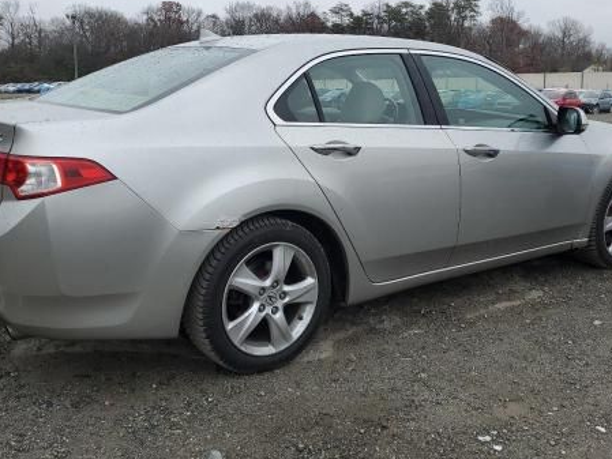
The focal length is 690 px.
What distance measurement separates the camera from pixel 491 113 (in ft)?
13.0

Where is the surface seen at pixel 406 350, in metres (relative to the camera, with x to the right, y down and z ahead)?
(0.50, 0.59, 3.42)

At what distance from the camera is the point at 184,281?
2793 millimetres

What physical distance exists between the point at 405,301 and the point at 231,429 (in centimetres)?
165

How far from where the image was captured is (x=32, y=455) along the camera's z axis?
8.22ft

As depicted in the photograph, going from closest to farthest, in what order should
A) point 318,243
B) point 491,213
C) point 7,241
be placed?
point 7,241, point 318,243, point 491,213

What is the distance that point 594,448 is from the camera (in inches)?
103

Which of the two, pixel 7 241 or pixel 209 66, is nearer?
pixel 7 241

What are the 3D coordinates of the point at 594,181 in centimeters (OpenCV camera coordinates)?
(183, -30, 437)

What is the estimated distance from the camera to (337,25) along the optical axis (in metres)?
64.2

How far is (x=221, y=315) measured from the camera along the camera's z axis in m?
2.92

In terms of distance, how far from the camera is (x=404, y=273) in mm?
3561

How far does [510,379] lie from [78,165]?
6.80 feet

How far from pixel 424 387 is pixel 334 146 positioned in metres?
1.15

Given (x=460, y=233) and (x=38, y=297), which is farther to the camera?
(x=460, y=233)

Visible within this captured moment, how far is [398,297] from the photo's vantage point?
4.13 m

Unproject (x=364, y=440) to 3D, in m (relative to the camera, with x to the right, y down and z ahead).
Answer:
(0.22, 0.79, 2.64)

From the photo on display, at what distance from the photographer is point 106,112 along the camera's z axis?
289 cm

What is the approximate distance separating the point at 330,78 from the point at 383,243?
0.85 metres

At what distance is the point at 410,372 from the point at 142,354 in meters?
1.26

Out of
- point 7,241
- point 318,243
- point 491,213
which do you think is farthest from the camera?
point 491,213

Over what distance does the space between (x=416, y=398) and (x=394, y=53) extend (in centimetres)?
179

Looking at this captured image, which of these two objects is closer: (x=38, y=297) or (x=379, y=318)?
(x=38, y=297)
